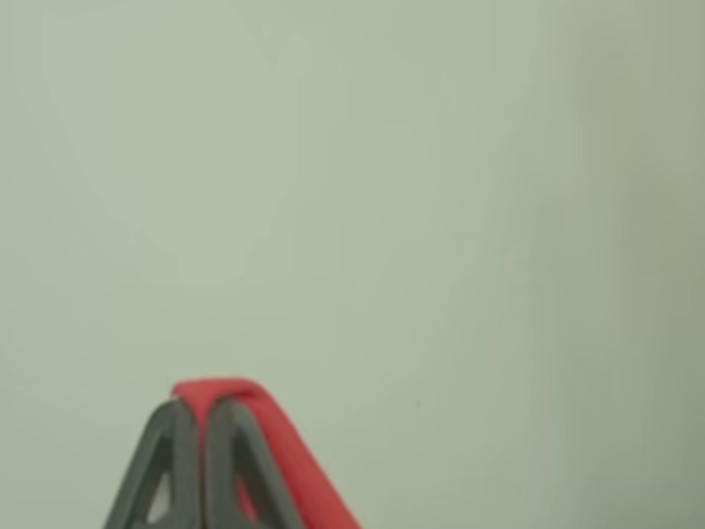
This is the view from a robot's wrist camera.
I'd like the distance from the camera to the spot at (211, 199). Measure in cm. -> 63.4 cm, roughly.
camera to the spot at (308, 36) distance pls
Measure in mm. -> I'd say 725 mm.
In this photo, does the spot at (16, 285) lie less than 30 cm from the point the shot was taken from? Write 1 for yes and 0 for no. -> 0
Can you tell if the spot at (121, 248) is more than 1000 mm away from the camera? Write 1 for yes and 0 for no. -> 0
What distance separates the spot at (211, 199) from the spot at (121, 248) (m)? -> 0.092 m
